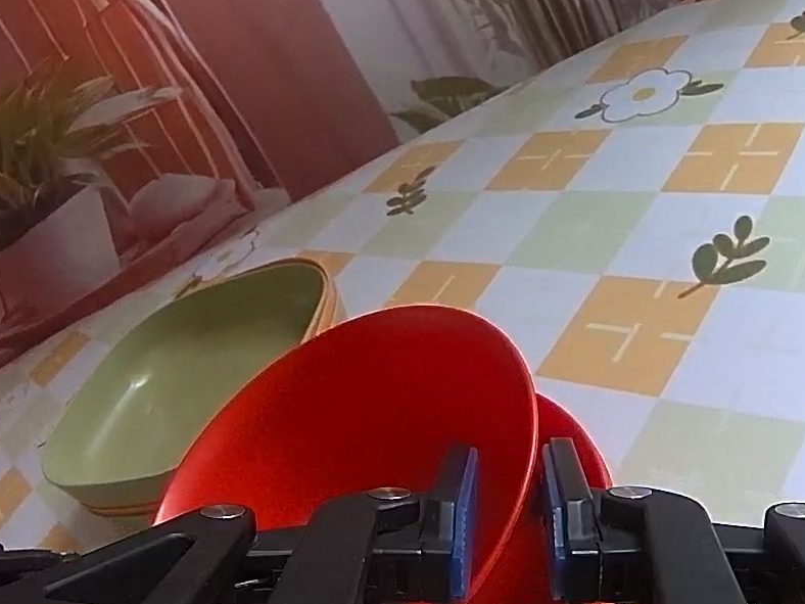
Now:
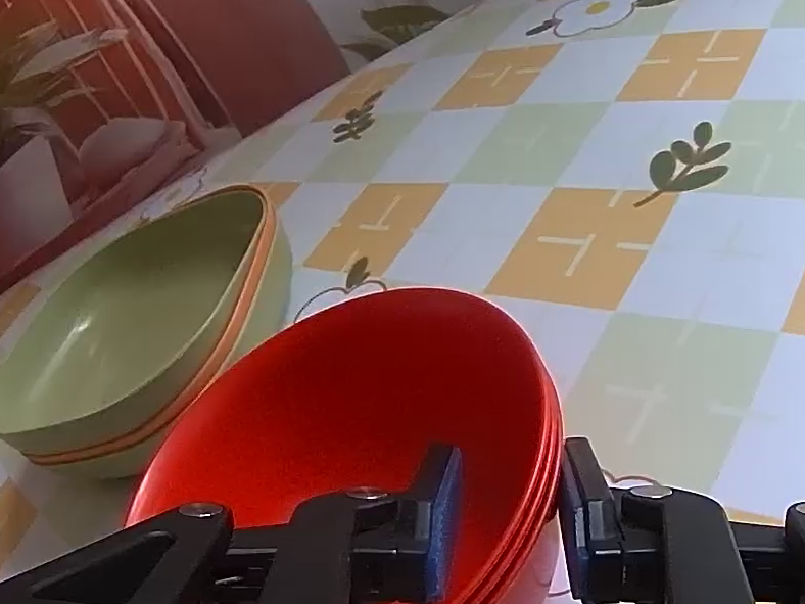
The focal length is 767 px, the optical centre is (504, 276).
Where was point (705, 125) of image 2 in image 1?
[745, 218]
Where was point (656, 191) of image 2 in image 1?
[698, 283]
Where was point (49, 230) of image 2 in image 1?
[97, 279]
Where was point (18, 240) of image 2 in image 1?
[66, 287]
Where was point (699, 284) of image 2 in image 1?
[737, 375]
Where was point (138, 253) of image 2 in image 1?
[196, 316]
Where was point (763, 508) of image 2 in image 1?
hidden
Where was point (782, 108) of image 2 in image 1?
out of view
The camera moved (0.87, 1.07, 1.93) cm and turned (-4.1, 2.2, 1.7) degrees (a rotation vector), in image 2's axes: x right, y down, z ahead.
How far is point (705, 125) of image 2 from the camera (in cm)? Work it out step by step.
In image 1: (745, 218)
Lens distortion: too large to triangulate
Depth ≈ 29.3 cm
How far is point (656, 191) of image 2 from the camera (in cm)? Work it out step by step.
In image 1: (698, 283)
Lens distortion: small
Without the rotation = (698, 283) rotated by (4.1, -2.2, -1.7) degrees = (667, 223)
Shift in y = 223 - 191 = 32 px
Pixels from centre = 223 - 276 = -53 px
Depth = (focal length · move down - pixels from centre · move ahead) / shift = (767 · 1.07 - (-53) · 1.93) / 32 = (820.69 - (-102.29)) / 32 = 922.98 / 32 = 28.8 cm
